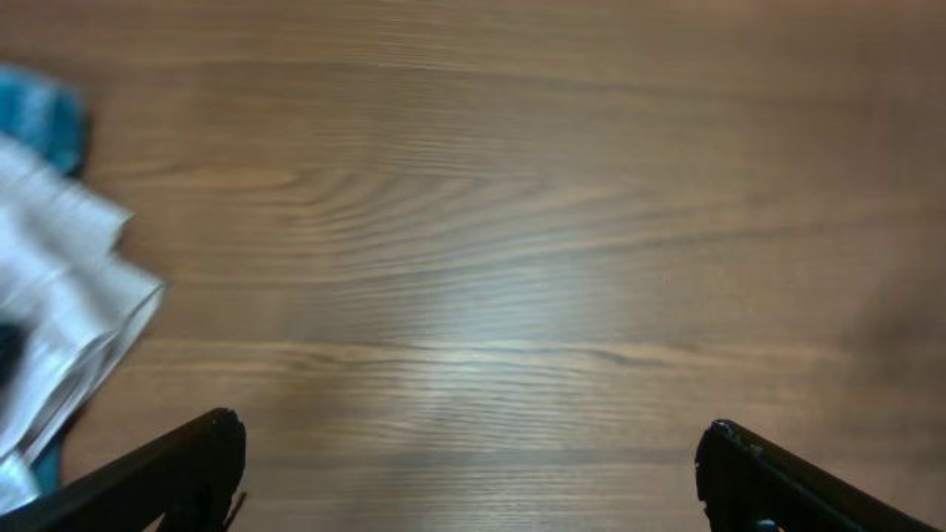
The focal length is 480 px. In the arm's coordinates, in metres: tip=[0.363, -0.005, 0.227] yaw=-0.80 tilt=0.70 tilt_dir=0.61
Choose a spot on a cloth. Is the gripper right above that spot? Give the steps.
Cloth: at (80, 300)
Where the gripper would land: (425, 397)
Error right in the image ≈ -0.183 m
Error up in the image ≈ 0.050 m
Image right, in the arm's axes = (cos(yaw), sin(yaw)) = (cos(-0.80), sin(-0.80)) = (0.697, -0.717)
Image up, in the arm's axes = (-sin(yaw), cos(yaw)) = (0.717, 0.697)
Move = error right × image right + error up × image up = -0.183 × (0.697, -0.717) + 0.050 × (0.717, 0.697) = (-0.092, 0.166) m
New position = tip + move = (0.363, -0.005) + (-0.092, 0.166) = (0.271, 0.161) m
Distance to move = √((-0.092)² + 0.166²) = 0.190 m
Lined up (within 0.02 m)? 0.190 ≥ 0.02, so no
